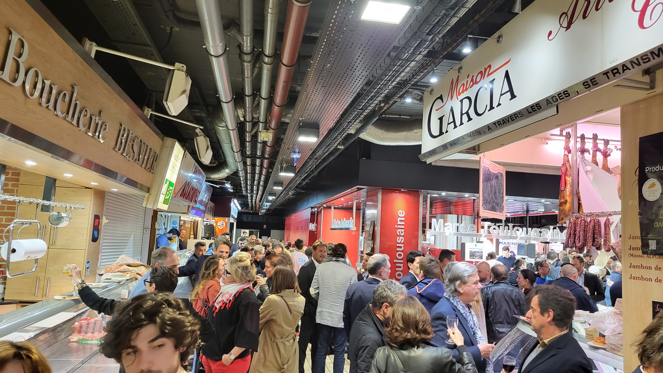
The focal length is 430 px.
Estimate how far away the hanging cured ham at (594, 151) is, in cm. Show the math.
Opposite edges: (596, 133), (595, 165)
True size ≈ 33.9 cm
Size in the image = √((596 - 595)² + (165 - 133)²) = 32 px
Depth = focal length · true size / size in the image = 430 · 33.9 / 32 = 455.5 cm
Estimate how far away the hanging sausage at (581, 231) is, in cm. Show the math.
Opposite edges: (582, 215), (580, 252)
True size ≈ 37.4 cm
Size in the image = √((582 - 580)² + (252 - 215)²) = 37 px
Depth = focal length · true size / size in the image = 430 · 37.4 / 37 = 434.6 cm
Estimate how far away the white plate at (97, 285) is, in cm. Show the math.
Opposite edges: (87, 284), (108, 284)
True size ≈ 23.9 cm
Size in the image = 108 - 87 = 21 px
Depth = focal length · true size / size in the image = 430 · 23.9 / 21 = 489.4 cm
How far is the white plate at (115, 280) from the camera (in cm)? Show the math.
Opposite edges: (101, 279), (126, 280)
True size ≈ 31.5 cm
Size in the image = √((126 - 101)² + (280 - 279)²) = 25 px
Depth = focal length · true size / size in the image = 430 · 31.5 / 25 = 541.8 cm
